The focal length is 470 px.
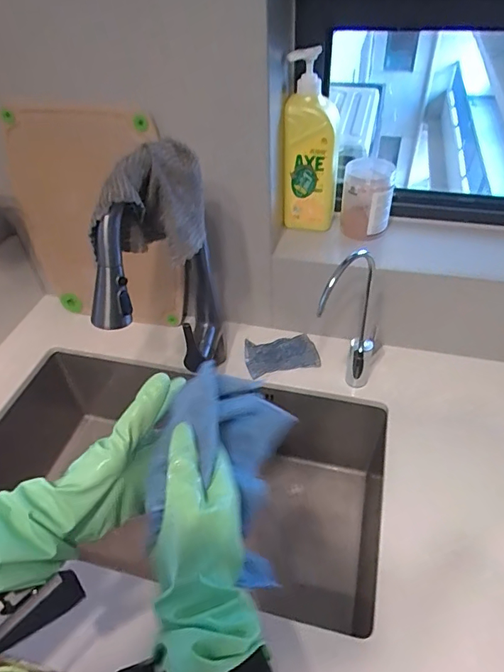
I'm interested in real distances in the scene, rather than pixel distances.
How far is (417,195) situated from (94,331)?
28.30 inches

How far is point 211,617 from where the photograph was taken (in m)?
0.317

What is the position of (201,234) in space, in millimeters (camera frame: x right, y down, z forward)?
(-66, -131, 603)

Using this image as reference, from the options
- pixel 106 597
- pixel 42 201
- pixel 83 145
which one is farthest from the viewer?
pixel 42 201

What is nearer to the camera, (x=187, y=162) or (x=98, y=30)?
(x=98, y=30)

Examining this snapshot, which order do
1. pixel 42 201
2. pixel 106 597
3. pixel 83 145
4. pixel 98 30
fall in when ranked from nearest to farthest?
pixel 98 30 → pixel 106 597 → pixel 83 145 → pixel 42 201

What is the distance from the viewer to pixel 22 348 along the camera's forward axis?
0.942 meters

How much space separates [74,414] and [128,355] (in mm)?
247

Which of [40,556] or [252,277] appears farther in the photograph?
[252,277]

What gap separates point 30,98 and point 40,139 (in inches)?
3.65

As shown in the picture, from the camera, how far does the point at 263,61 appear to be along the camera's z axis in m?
0.585

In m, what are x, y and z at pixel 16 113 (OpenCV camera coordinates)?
(-0.401, -0.379, 0.794)

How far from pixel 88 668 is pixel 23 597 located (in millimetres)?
215

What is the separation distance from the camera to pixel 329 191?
2.719 ft

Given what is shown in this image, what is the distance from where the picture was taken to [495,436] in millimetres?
725

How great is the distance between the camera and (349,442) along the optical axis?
93.3cm

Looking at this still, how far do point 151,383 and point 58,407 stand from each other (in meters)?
0.712

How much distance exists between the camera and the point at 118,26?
484mm

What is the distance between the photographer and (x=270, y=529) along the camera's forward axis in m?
0.938

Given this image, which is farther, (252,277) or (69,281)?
(69,281)

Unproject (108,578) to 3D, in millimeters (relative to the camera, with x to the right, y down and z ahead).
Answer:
(-180, 303, 581)

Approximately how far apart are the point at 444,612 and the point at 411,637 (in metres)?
0.055

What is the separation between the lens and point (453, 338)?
2.784 feet
